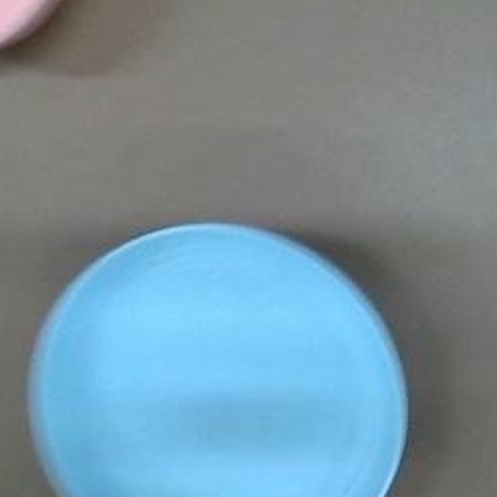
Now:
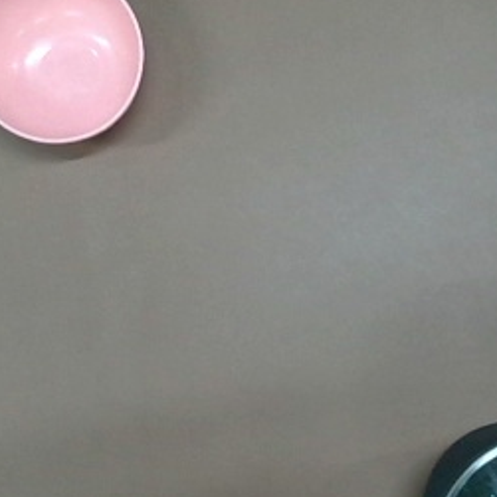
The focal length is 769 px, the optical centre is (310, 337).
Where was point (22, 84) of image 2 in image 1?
out of view
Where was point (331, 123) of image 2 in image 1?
[357, 104]
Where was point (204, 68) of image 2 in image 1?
out of view
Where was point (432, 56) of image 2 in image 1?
out of view
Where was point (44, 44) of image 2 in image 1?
out of view
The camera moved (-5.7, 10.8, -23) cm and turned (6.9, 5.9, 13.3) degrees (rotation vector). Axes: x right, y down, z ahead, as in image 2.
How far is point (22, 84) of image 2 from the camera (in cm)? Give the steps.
In image 1: out of view, so can't triangulate
Depth by eye: about 61.3 cm
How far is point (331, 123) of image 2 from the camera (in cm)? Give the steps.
In image 1: (357, 104)
Lens distortion: small
Without the rotation = (357, 104) rotated by (-6.9, -5.9, -13.3) degrees = (235, 206)
Disparity in x = 235 - 331 = -96 px
Pixels from centre = 235 - 310 = -75 px
Depth = (focal length * move right - pixels from centre * move ahead) / disparity = (769 * (-5.7) - (-75) * (-23)) / (-96) = (-4383.3 - 1725) / (-96) = -6108.3 / (-96) = 63.6 cm
